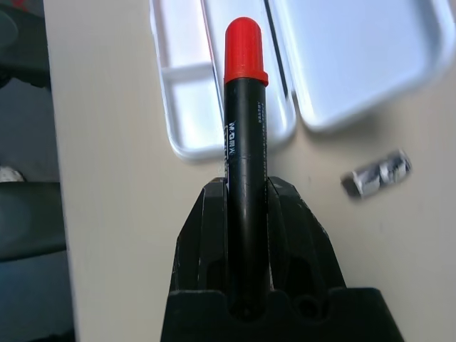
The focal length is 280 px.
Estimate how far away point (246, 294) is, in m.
0.102
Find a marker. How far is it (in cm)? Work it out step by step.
Position in the image: (246, 78)
Opposite edges: (225, 169), (266, 169)
Size in the image = 266 - 225 = 41 px
Real size ≈ 1.7 cm
Distance = focal length · real size / size in the image = 280 · 1.7 / 41 = 11.6 cm
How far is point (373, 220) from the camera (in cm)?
18.1
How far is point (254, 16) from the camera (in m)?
0.204
